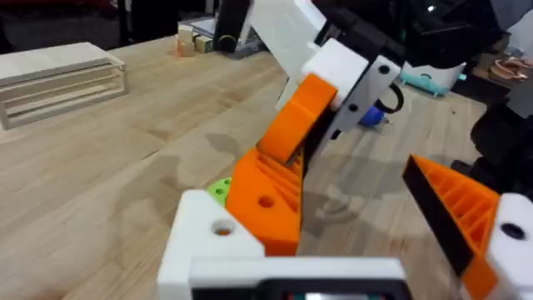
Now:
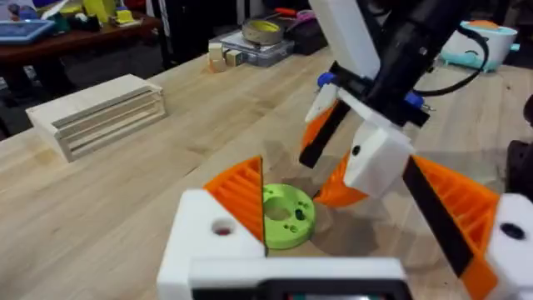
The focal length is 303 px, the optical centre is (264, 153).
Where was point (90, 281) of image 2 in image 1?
[22, 265]
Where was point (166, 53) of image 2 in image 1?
[125, 29]
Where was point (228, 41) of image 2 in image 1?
[199, 26]
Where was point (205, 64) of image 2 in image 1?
[171, 46]
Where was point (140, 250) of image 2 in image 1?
[85, 234]
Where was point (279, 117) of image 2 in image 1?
[246, 111]
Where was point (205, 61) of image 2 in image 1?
[172, 42]
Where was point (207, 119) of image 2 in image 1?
[171, 103]
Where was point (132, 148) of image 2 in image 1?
[84, 123]
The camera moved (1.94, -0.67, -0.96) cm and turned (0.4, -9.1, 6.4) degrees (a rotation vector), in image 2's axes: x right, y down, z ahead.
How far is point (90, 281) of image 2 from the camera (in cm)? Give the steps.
In image 1: (22, 265)
Lens distortion: small
With the camera's turn undone = (22, 265) rotated by (-0.4, 9.1, -6.4) degrees = (104, 277)
Disparity in x = 104 - 90 = 14 px
Pixels from centre = 104 - 264 = -160 px
Depth = (focal length × move right - pixels from centre × move ahead) / disparity = (303 × 1.94 - (-160) × (-0.96)) / 14 = (587.82 - 153.6) / 14 = 434.22 / 14 = 31.0 cm
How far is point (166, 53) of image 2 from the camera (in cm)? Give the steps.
In image 1: (125, 29)
Lens distortion: small
With the camera's turn undone = (125, 29) rotated by (-0.4, 9.1, -6.4) degrees = (168, 51)
Disparity in x = 168 - 166 = 2 px, too small to triangulate
Estimated depth ≈ 281.7 cm
